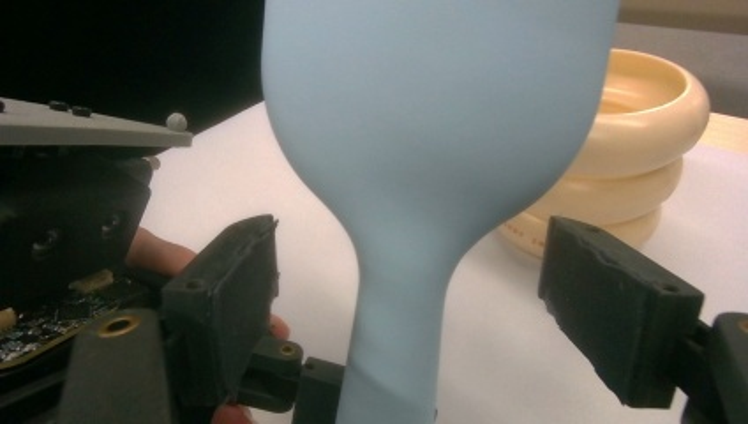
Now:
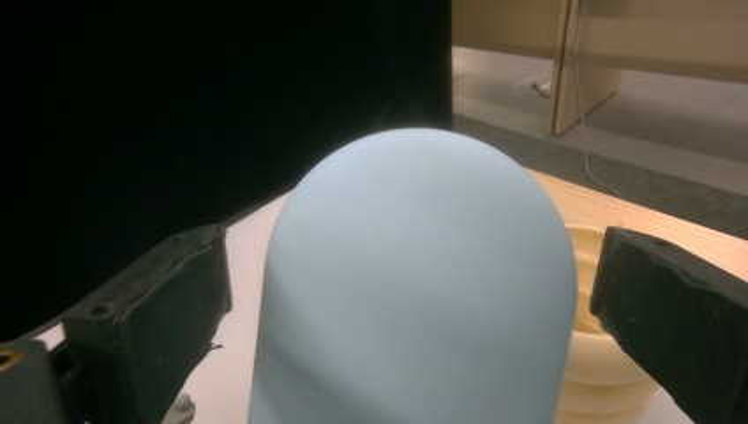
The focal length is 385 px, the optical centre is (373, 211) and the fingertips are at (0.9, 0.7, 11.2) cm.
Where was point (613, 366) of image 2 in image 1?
[630, 153]
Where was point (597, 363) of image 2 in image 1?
[613, 151]
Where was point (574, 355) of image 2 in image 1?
[592, 144]
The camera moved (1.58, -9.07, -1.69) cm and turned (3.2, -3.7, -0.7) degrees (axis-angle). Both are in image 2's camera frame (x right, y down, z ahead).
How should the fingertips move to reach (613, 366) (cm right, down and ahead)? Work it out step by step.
Match in image 1: (630, 153)
Lens distortion: small
Without the rotation = (630, 153) rotated by (-3.2, 3.7, 0.7) degrees = (666, 176)
Parallax in y = 176 - 366 = -190 px
Pixels from centre = 176 - 211 = -35 px
Depth = (focal length · move down - pixels from centre · move ahead) / parallax = (385 · (-9.07) - (-35) · (-1.69)) / (-190) = (-3491.95 - 59.15) / (-190) = -3551.1 / (-190) = 18.7 cm
Right of the camera ≈ 11.8 cm
Down from the camera ≈ 7.6 cm
From the fingertips = (right, down, depth) - fingertips = (11.8, 7.6, 18.7) - (0.9, 0.7, 11.2) = (10.9, 6.9, 7.5) cm
If I closed now, would that point be between the fingertips? no
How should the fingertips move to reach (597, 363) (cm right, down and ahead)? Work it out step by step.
Match in image 1: (613, 151)
Lens distortion: small
Without the rotation = (613, 151) rotated by (-3.2, 3.7, 0.7) degrees = (648, 174)
Parallax in y = 174 - 363 = -189 px
Pixels from centre = 174 - 211 = -37 px
Depth = (focal length · move down - pixels from centre · move ahead) / parallax = (385 · (-9.07) - (-37) · (-1.69)) / (-189) = (-3491.95 - 62.53) / (-189) = -3554.48 / (-189) = 18.8 cm
Right of the camera = (x - centre x) · depth / focal length = (597 - 373) · 18.8 / 385 = 10.9 cm
Down from the camera = (y - centre y) · depth / focal length = (363 - 211) · 18.8 / 385 = 7.4 cm
From the fingertips = (right, down, depth) - fingertips = (10.9, 7.4, 18.8) - (0.9, 0.7, 11.2) = (10.0, 6.7, 7.6) cm
If I closed now, would that point be between the fingertips? no
